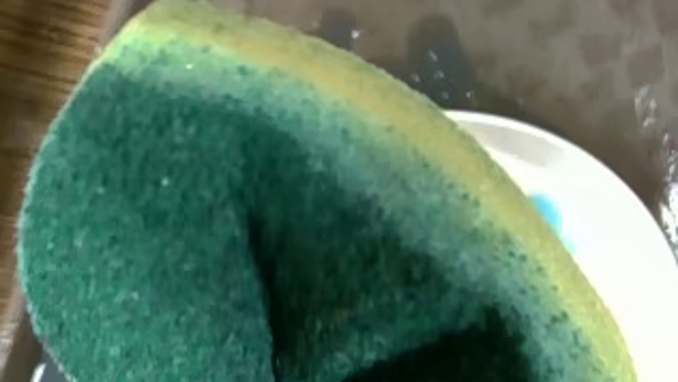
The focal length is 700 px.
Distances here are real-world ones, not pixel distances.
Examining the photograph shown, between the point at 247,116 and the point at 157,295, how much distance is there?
2.1 centimetres

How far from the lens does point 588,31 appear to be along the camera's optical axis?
0.212 meters

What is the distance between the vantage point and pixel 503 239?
0.074 m

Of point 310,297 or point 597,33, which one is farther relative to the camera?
point 597,33

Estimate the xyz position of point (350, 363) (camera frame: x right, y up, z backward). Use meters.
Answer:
(0.001, -0.018, -0.073)

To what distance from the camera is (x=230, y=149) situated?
7.4cm

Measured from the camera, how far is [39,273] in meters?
0.073

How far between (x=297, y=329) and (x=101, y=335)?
2.1 centimetres

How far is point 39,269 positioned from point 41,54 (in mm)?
115

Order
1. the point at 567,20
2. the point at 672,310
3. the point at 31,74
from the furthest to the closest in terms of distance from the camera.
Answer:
the point at 672,310 > the point at 567,20 > the point at 31,74

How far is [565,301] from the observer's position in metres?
0.074

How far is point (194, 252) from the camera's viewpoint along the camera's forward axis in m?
0.072

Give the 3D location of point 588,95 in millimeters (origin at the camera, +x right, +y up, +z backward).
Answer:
(73, 28, -217)

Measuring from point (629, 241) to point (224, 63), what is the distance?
0.179 m

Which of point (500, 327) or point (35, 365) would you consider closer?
point (500, 327)

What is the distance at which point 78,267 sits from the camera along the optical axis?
7.2cm

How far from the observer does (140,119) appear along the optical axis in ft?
0.237

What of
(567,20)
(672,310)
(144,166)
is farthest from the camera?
(672,310)

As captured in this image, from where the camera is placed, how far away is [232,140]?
2.91 inches

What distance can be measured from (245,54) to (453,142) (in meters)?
0.027

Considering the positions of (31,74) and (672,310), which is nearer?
(31,74)

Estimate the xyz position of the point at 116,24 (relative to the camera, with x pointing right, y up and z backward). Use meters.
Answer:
(-0.056, 0.042, -0.170)
